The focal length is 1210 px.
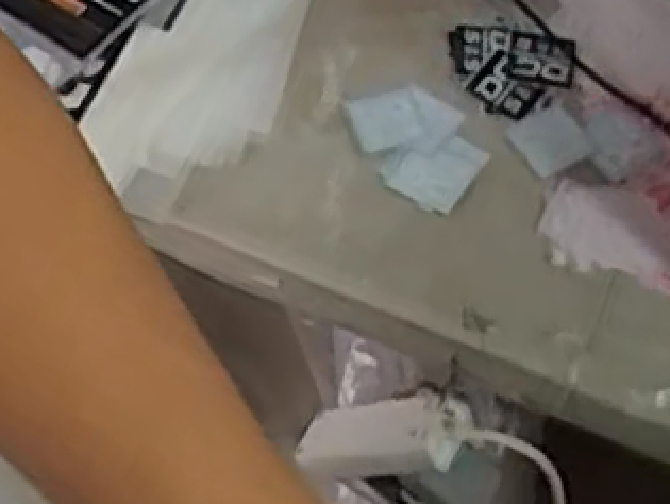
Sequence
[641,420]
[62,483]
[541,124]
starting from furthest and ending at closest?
[541,124]
[641,420]
[62,483]

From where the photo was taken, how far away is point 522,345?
1.987 feet

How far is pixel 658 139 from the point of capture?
66.9 cm

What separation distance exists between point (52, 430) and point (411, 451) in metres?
0.357

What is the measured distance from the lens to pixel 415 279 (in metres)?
0.623

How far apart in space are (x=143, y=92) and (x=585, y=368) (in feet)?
0.933

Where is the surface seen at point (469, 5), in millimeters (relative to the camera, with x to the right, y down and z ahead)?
(81, -149, 723)

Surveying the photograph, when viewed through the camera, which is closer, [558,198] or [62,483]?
[62,483]

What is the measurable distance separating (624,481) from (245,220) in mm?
779

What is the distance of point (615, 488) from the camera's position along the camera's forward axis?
4.231 ft

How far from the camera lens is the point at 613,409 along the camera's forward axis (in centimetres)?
59.9

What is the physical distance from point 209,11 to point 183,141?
88 millimetres

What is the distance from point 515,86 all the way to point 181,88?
0.625 ft

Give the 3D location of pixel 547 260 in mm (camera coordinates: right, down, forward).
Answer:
(109, 4, 625)

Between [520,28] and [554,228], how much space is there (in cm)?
14.3

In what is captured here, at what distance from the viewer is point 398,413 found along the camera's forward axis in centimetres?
68.9

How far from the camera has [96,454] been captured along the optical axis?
341 mm

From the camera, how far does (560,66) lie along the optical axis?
699mm

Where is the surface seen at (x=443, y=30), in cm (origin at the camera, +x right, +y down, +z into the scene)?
(6.4, -13.1, 71.3)

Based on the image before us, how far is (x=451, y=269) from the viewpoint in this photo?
0.624 m

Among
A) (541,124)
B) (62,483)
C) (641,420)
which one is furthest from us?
(541,124)
